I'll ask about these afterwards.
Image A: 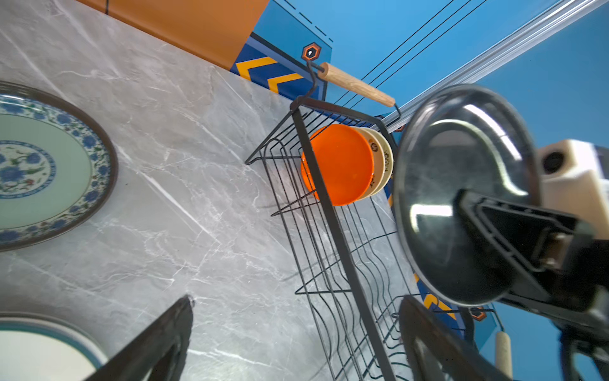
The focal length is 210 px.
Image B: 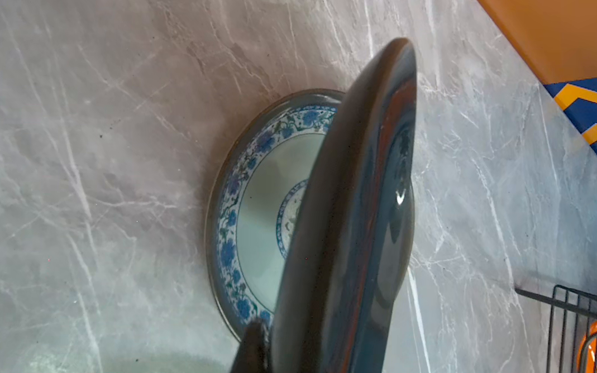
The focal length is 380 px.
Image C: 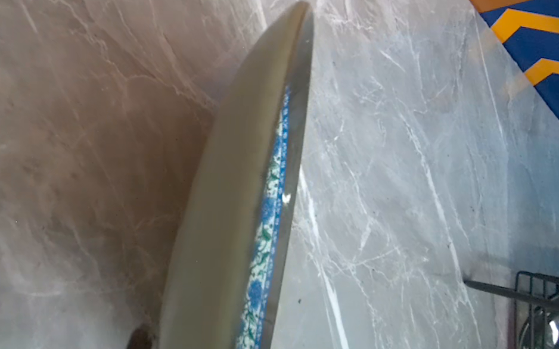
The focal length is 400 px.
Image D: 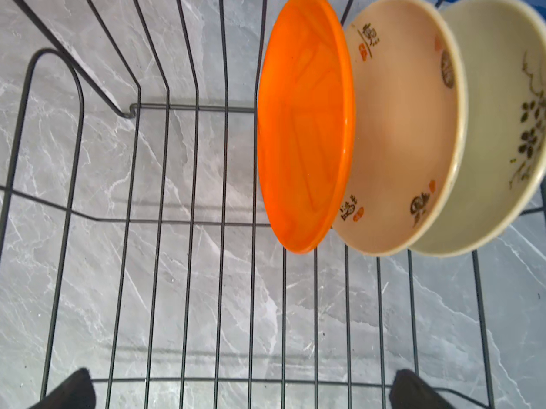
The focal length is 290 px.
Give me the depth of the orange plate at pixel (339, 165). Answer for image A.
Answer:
approximately 44 cm
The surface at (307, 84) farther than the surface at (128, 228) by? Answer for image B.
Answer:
approximately 5 cm
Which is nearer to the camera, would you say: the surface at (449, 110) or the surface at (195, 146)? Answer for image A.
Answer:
the surface at (449, 110)
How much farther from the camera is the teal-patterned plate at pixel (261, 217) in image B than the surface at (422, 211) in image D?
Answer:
5 cm
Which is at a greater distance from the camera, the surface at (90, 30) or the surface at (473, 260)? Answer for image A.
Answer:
the surface at (90, 30)
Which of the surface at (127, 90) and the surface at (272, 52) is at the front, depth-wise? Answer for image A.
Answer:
the surface at (127, 90)
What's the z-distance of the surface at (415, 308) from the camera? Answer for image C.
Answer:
approximately 30 cm
